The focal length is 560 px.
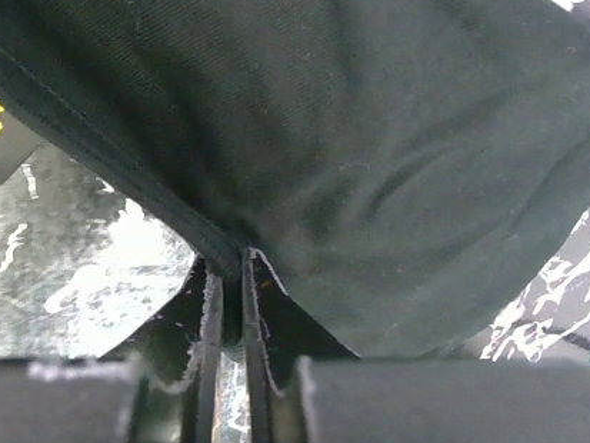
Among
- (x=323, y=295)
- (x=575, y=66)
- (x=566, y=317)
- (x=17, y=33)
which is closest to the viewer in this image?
(x=17, y=33)

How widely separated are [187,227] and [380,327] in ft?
0.269

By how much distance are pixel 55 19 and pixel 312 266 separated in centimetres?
9.4

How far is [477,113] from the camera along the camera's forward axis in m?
0.147

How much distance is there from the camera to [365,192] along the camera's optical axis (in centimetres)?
15.3

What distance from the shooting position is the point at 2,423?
0.031 m

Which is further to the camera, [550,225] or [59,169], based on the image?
[550,225]

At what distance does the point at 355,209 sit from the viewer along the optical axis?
6.12 inches

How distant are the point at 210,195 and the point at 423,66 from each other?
6.4 centimetres

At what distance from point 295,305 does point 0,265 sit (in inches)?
3.72

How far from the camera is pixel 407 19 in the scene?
13.3 centimetres

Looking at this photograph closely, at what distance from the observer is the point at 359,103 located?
0.142 meters

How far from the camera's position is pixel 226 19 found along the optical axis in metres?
0.126

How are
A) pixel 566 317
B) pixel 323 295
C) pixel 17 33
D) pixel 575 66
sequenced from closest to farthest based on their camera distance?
pixel 17 33 < pixel 575 66 < pixel 323 295 < pixel 566 317

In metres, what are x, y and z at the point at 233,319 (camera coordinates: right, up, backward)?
(-0.015, -0.024, -0.137)

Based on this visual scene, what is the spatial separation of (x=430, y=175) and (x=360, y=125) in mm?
25

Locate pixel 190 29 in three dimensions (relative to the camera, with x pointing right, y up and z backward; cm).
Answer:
(-2.4, 4.5, -12.6)

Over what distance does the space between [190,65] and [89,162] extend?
3.3 cm

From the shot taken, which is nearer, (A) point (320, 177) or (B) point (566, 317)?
(A) point (320, 177)

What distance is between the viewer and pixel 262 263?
0.133m

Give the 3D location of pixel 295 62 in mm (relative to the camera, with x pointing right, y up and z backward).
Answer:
(0, 39, -135)

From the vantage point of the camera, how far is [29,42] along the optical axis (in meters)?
0.122

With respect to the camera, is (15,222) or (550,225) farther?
(550,225)
